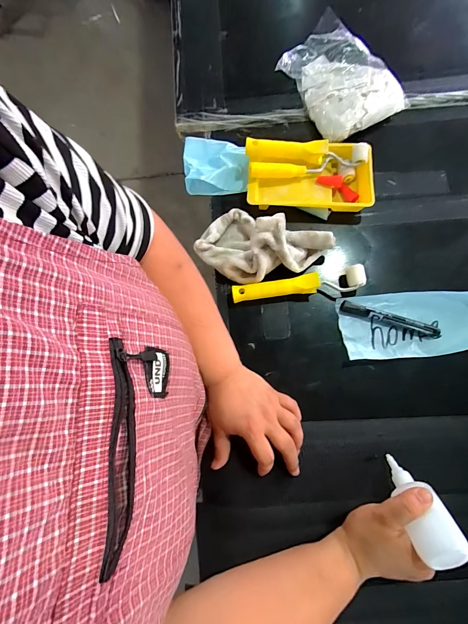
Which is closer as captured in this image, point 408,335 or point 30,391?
point 30,391

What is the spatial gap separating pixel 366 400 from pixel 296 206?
1.052 feet

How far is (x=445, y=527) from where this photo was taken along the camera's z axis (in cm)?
29.6

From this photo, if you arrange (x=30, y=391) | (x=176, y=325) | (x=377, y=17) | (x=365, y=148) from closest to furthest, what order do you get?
(x=30, y=391) < (x=176, y=325) < (x=365, y=148) < (x=377, y=17)

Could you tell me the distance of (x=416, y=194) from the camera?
1.643ft

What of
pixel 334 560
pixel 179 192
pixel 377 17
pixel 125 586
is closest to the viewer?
pixel 125 586

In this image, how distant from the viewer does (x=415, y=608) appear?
350 millimetres

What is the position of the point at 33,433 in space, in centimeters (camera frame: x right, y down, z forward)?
(-10.0, 6.1, 14.7)

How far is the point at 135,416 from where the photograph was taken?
19.1 centimetres

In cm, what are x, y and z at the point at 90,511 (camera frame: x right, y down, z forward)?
(-8.0, 11.0, 16.3)

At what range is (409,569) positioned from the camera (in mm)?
302

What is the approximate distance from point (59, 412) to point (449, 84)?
0.783 m

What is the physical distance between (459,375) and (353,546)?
279 millimetres

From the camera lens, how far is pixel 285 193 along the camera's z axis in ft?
1.623

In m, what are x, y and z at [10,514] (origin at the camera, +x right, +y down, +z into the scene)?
(-0.101, 0.092, 0.134)

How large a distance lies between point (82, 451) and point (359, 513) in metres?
0.323

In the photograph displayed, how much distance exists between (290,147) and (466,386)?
0.453m

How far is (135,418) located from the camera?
19.2 cm

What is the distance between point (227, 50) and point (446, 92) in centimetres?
50.8

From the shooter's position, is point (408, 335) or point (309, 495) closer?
point (309, 495)

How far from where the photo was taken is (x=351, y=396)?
16.91 inches

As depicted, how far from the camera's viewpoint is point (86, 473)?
165 millimetres

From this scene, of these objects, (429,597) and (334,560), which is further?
(429,597)
